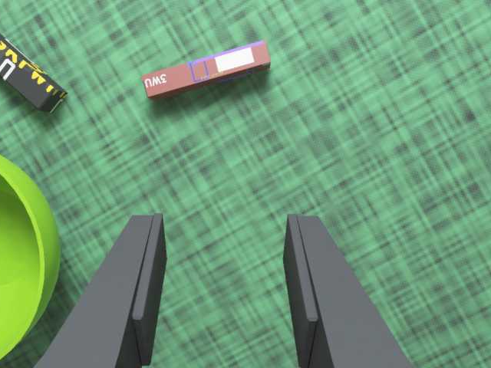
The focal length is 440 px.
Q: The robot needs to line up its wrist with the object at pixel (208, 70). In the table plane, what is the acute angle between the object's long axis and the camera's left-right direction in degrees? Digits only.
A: 15
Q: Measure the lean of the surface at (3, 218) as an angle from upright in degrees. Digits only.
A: 90
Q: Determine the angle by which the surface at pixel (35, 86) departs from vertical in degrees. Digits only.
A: 90
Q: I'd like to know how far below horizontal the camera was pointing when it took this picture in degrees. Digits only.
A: 85
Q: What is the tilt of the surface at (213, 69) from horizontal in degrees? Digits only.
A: 0
